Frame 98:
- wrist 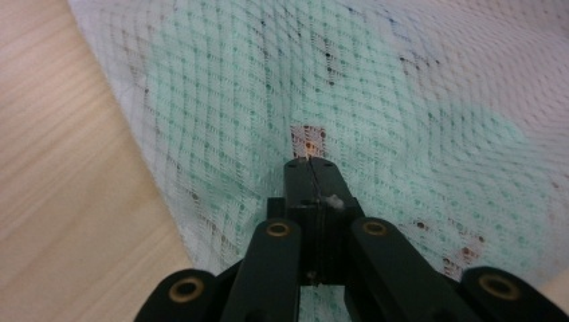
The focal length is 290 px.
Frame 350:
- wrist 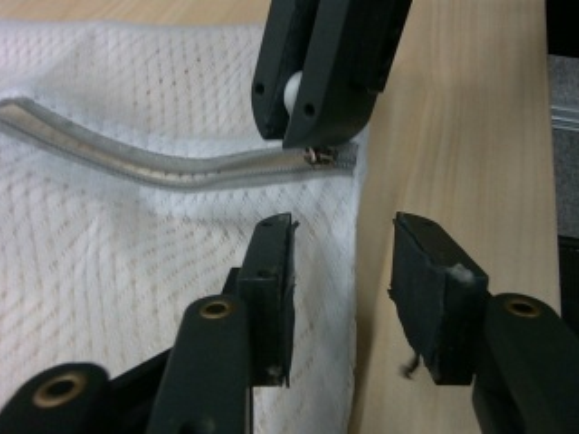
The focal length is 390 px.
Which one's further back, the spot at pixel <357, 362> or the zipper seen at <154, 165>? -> the zipper seen at <154, 165>
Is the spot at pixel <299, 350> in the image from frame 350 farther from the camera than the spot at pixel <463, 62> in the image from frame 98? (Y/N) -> N
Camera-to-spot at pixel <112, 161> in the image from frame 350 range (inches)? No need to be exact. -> roughly 6 inches
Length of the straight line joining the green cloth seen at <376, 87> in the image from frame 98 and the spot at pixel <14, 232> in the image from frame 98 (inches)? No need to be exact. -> roughly 6 inches
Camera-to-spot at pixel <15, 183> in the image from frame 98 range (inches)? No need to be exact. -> roughly 5 inches
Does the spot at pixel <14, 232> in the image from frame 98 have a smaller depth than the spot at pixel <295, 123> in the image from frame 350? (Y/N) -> N
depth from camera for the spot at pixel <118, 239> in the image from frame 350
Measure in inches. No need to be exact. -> roughly 6 inches
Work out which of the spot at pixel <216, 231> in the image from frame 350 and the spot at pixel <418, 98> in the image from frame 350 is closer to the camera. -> the spot at pixel <216, 231> in the image from frame 350
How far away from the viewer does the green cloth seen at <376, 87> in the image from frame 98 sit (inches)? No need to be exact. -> roughly 5 inches
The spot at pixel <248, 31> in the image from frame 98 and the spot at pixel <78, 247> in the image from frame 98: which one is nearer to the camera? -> the spot at pixel <78, 247> in the image from frame 98
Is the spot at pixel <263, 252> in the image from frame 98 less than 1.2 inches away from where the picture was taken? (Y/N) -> N
